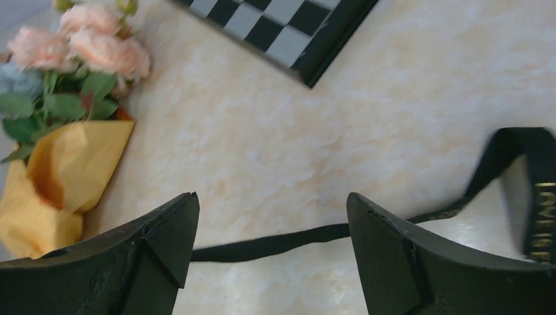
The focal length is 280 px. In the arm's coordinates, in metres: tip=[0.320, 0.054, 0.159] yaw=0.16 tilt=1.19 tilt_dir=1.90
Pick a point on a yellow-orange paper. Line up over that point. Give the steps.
Yellow-orange paper: pixel (54, 188)
Spot straight below the gripper: (330, 219)
Offset right in the picture ~ -0.310 m
Offset up in the picture ~ 0.038 m
Picture right, in the arm's axes = (cos(yaw), sin(yaw)) = (cos(0.16), sin(0.16)) = (0.987, 0.159)
Picture up, in the arm's axes = (-sin(yaw), cos(yaw)) = (-0.159, 0.987)
Move = offset right * picture right + offset up * picture up = -0.310 * (0.987, 0.159) + 0.038 * (-0.159, 0.987) = (-0.312, -0.012) m
Target = tip + move = (0.320, 0.054) + (-0.312, -0.012) = (0.008, 0.042) m
Length of the move = sqrt((-0.312)**2 + (-0.012)**2) = 0.312 m
Already lined up (within 0.02 m)? 0.312 >= 0.02, so no
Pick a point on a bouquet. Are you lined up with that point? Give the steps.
Bouquet: pixel (72, 69)
Spot straight below the gripper: (330, 219)
Offset right in the picture ~ -0.310 m
Offset up in the picture ~ 0.194 m
Picture right, in the arm's axes = (cos(yaw), sin(yaw)) = (cos(0.16), sin(0.16)) = (0.987, 0.159)
Picture up, in the arm's axes = (-sin(yaw), cos(yaw)) = (-0.159, 0.987)
Move = offset right * picture right + offset up * picture up = -0.310 * (0.987, 0.159) + 0.194 * (-0.159, 0.987) = (-0.337, 0.142) m
Target = tip + move = (0.320, 0.054) + (-0.337, 0.142) = (-0.017, 0.196) m
Length of the move = sqrt((-0.337)**2 + 0.142**2) = 0.366 m
Lined up (within 0.02 m)? 0.366 >= 0.02, so no
